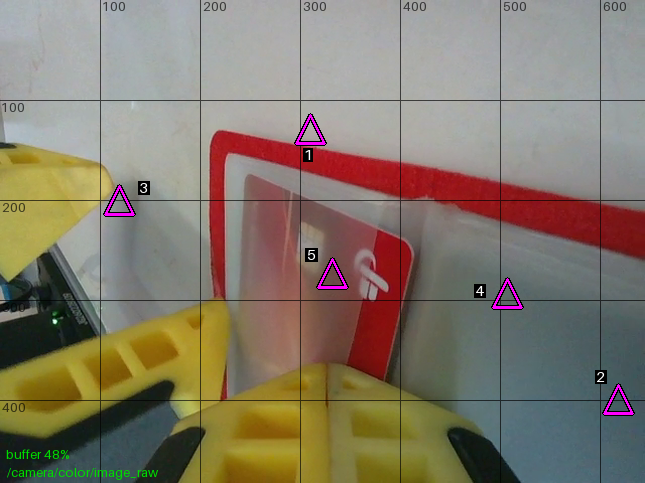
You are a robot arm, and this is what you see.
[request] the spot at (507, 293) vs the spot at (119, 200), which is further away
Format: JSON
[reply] {"result": "spot at (119, 200)"}
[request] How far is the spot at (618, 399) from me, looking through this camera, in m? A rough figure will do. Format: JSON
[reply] {"result_m": 0.06}
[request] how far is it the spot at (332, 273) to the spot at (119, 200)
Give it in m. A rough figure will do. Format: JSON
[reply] {"result_m": 0.16}
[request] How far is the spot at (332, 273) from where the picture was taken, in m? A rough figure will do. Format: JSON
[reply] {"result_m": 0.10}
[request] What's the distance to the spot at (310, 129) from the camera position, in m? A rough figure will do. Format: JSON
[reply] {"result_m": 0.10}
